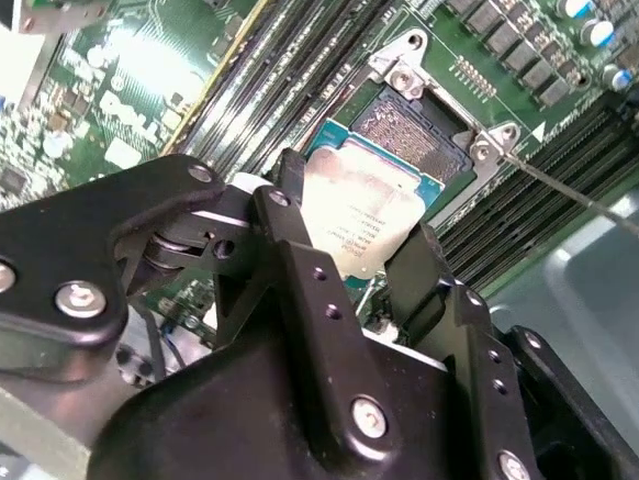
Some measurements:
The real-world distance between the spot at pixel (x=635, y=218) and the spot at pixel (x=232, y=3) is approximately 0.195 metres.
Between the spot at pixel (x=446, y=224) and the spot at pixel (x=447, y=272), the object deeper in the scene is the spot at pixel (x=446, y=224).
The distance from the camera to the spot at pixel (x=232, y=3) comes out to 0.162 metres.
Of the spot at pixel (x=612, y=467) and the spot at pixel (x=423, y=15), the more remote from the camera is the spot at pixel (x=423, y=15).
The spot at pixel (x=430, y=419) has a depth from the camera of 0.080 metres.
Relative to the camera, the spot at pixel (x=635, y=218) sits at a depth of 0.194 metres.
